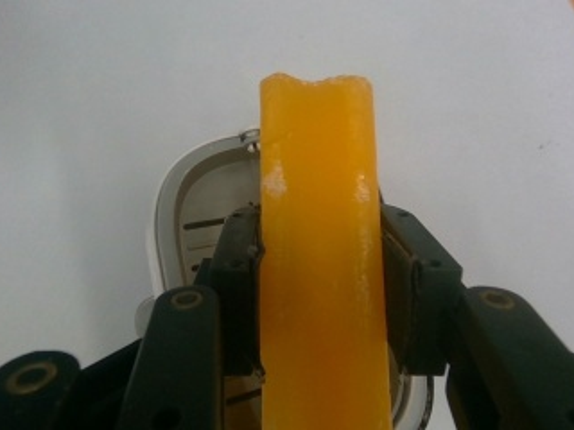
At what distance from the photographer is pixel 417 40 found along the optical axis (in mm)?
214

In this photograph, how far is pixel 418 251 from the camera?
0.080 metres

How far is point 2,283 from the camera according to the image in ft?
0.601

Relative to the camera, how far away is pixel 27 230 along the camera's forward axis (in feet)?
0.620

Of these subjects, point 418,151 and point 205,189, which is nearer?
point 205,189

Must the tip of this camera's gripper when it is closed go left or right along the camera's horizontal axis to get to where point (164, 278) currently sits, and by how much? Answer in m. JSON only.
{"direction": "left", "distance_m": 0.049}

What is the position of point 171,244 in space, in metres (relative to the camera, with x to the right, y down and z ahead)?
(-0.040, 0.010, 0.134)

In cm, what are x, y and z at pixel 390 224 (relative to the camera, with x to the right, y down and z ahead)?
(2.4, 0.2, 9.2)

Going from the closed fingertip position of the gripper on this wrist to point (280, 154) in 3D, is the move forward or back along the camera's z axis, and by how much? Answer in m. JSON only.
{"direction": "back", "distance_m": 0.021}

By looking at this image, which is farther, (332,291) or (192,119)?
(192,119)

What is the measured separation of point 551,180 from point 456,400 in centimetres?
17.1

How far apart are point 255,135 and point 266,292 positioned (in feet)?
0.262

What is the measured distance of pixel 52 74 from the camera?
207 millimetres

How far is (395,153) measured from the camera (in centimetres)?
20.0

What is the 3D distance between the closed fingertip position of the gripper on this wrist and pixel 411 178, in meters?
0.104

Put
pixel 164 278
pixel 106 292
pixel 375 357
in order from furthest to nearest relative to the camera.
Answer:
pixel 106 292, pixel 164 278, pixel 375 357

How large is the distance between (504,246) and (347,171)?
0.138m

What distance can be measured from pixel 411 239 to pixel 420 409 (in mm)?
49

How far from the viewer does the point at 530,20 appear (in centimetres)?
21.8

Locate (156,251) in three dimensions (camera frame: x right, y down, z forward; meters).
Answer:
(-0.044, 0.013, 0.133)

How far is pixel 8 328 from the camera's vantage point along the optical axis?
179mm

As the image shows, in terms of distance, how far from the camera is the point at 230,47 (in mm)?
212

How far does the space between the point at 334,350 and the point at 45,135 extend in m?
0.191

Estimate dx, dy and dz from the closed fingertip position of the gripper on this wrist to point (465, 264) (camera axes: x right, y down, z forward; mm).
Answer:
(78, 17, 76)

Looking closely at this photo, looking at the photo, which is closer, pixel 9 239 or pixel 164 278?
pixel 164 278

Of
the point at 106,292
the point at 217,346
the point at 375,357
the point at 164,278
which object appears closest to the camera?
the point at 217,346

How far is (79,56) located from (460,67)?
0.207 m
